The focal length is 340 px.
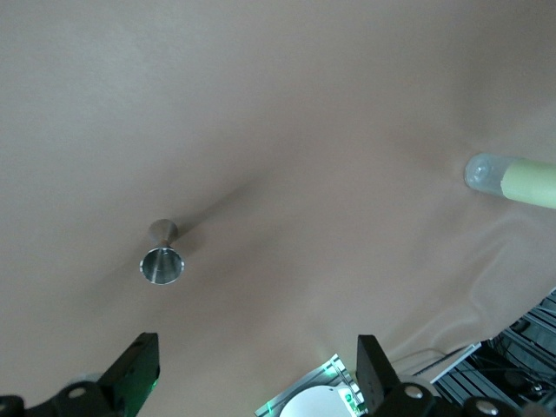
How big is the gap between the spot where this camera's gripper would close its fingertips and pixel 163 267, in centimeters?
28.0

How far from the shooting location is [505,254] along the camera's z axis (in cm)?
75.5

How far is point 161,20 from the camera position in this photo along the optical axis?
41.7cm

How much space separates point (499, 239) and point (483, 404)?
2.514ft

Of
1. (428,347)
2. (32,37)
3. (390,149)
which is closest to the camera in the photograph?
(32,37)

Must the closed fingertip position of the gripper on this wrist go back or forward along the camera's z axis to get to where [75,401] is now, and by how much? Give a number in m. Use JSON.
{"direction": "back", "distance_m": 0.067}

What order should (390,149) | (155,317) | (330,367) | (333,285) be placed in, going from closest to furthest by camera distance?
(155,317) → (390,149) → (333,285) → (330,367)

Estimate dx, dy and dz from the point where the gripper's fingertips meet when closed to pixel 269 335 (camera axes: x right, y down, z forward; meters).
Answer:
(-0.010, 0.163, 0.448)

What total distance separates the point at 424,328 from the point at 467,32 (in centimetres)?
58.8

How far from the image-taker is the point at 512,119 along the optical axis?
0.645m

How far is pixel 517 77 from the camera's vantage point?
24.42 inches

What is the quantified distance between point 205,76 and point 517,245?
75.6cm

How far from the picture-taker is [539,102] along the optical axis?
0.654 meters

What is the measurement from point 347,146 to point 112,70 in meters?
0.353

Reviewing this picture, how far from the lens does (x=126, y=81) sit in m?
0.424

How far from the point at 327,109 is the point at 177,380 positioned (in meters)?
0.519

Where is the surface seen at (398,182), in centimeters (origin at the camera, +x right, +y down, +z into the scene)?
(21.1, -5.3, 60.4)

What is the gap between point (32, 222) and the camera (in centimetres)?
43.6

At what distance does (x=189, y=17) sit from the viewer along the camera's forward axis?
426mm

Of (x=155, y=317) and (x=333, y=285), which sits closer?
(x=155, y=317)

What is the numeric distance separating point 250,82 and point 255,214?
0.196m

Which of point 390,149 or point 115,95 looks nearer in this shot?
point 115,95

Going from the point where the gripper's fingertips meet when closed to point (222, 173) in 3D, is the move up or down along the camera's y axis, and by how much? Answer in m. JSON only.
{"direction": "up", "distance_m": 0.120}

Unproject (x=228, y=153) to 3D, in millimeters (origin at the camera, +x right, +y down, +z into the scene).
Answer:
(-76, -86, 493)

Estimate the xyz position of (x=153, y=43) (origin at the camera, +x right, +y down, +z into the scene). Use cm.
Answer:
(-16.1, -21.2, 42.2)

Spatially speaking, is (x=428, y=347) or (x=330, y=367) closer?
(x=330, y=367)

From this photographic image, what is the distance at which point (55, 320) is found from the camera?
1.582 ft
